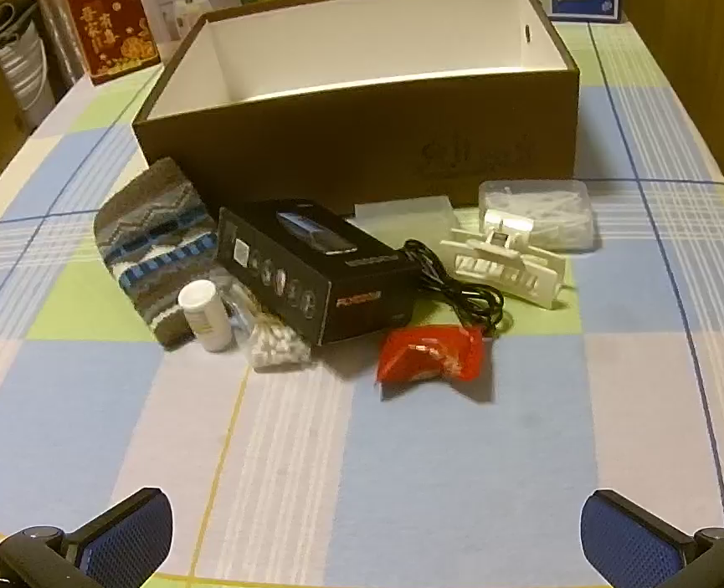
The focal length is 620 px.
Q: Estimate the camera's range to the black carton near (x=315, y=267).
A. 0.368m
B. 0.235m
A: A
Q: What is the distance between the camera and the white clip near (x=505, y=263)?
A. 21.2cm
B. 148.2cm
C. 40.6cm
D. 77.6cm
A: C
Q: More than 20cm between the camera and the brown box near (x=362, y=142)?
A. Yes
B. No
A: A
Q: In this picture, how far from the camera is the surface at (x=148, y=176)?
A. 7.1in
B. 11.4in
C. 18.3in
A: C
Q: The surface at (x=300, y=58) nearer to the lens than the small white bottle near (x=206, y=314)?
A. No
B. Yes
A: A
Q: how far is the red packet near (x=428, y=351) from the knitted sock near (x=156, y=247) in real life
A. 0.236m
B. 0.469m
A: A
